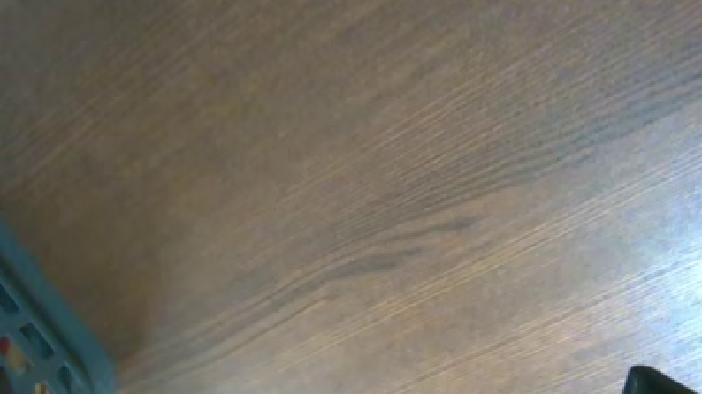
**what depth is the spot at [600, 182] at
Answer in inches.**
12.6 in

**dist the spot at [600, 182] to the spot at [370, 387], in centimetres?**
18.9 cm

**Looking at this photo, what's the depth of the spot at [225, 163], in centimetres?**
35.9 cm

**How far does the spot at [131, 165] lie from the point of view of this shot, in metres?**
0.372 m

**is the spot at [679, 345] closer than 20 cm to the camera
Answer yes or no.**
No

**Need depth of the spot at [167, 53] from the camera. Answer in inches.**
13.8 in

